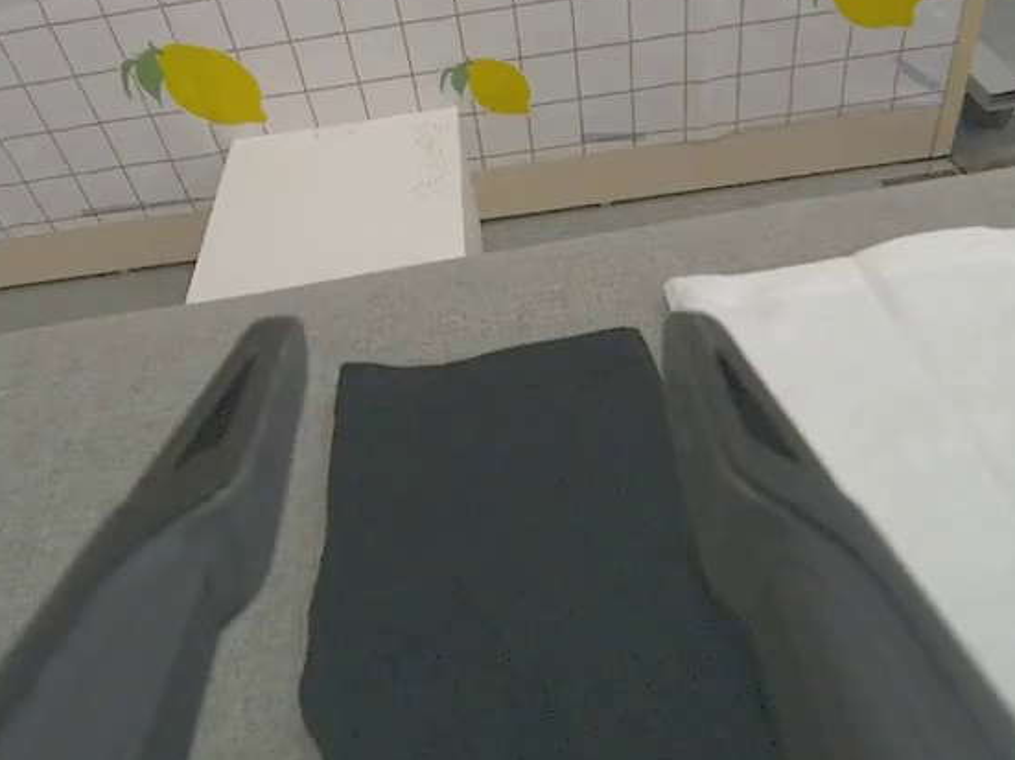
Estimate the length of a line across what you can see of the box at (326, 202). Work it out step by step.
Real size ~ 21.8 cm
Opposite edges: (209, 223), (468, 178)
Size in the image = sqrt((468 - 209)**2 + (223 - 178)**2) = 263 px
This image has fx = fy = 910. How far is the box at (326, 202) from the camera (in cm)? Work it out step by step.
Depth = focal length * real size / size in the image = 910 * 21.8 / 263 = 75.4 cm
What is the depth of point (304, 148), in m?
0.808
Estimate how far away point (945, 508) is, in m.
0.230
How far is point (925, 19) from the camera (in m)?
0.767
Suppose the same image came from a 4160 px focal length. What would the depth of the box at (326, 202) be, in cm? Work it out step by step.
Depth = focal length * real size / size in the image = 4160 * 21.8 / 263 = 344.8 cm
